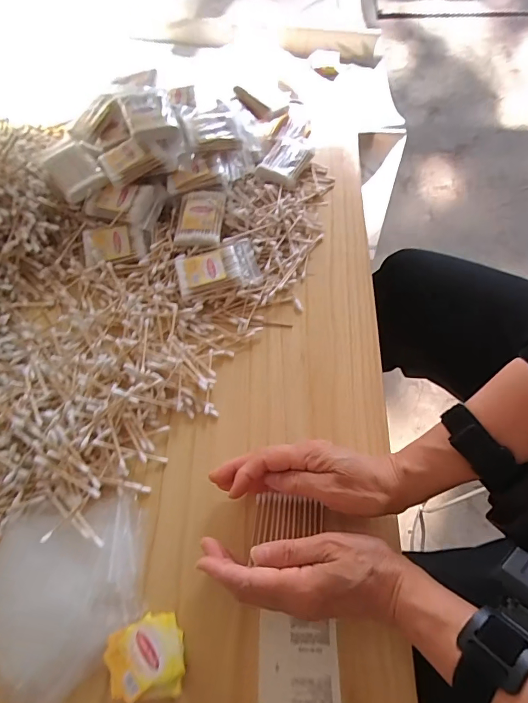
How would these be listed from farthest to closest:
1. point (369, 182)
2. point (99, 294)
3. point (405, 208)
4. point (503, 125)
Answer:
point (503, 125), point (405, 208), point (369, 182), point (99, 294)

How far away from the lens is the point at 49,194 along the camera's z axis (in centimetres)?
49.8

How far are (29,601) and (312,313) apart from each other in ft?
1.213

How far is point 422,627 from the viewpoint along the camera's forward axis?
0.262 metres

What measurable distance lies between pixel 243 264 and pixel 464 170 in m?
1.067

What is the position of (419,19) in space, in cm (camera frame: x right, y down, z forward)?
(58.0, -123.8, 152.4)

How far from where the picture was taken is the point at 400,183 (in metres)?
1.175

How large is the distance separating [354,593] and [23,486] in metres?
0.301

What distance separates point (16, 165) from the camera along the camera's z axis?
47.9cm

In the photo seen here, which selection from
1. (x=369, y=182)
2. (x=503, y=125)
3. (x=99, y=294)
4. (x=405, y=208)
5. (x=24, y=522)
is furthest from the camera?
(x=503, y=125)

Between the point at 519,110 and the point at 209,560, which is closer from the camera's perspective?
the point at 209,560

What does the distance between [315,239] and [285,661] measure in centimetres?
43.0

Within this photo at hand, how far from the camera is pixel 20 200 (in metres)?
0.477

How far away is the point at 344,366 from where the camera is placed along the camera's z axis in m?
0.432

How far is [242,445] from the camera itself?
0.406m

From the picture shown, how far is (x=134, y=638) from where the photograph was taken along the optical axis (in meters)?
0.313

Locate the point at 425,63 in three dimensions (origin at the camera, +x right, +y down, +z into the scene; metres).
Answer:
(0.550, -0.985, 1.397)

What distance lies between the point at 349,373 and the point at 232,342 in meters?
0.130

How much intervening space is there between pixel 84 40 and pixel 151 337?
4.758 feet

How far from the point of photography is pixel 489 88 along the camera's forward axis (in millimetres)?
1365

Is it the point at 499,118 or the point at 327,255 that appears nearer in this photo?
the point at 327,255

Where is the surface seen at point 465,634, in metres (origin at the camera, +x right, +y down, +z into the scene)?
(0.121, 0.169, 0.245)

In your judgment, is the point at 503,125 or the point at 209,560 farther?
the point at 503,125
